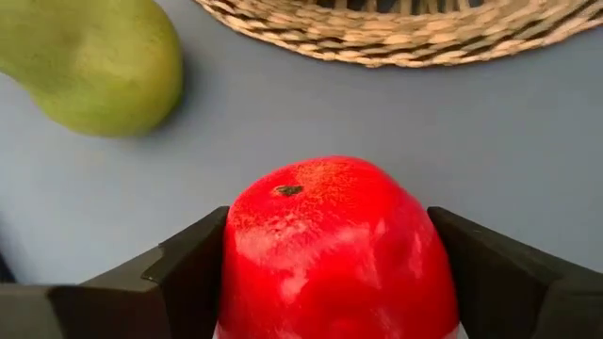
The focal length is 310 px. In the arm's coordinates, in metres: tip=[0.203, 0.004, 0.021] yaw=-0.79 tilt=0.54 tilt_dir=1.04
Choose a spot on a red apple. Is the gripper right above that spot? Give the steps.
Red apple: at (340, 246)
Spot straight below the gripper: (332, 225)
Offset right in the picture ≈ 0.004 m
Offset up in the picture ≈ -0.005 m
Picture right, in the arm's axes = (cos(yaw), sin(yaw)) = (cos(-0.79), sin(-0.79)) = (0.704, -0.710)
Picture up, in the arm's axes = (-sin(yaw), cos(yaw)) = (0.710, 0.704)
Move = offset right × picture right + offset up × picture up = 0.004 × (0.704, -0.710) + (-0.005) × (0.710, 0.704) = (-0.001, -0.006) m
Goal = tip + move = (0.203, 0.004) + (-0.001, -0.006) = (0.202, -0.002) m
Distance to move = √((-0.001)² + (-0.006)²) = 0.006 m
Lined up (within 0.02 m)? 0.006 < 0.02, so yes
